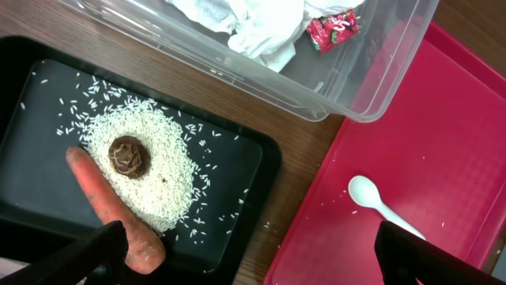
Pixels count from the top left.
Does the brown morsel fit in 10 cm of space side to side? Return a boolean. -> True
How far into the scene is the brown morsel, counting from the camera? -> Approx. 24 cm
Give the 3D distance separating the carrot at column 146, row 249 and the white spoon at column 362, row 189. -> Approx. 26 cm
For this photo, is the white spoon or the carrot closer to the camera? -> The carrot
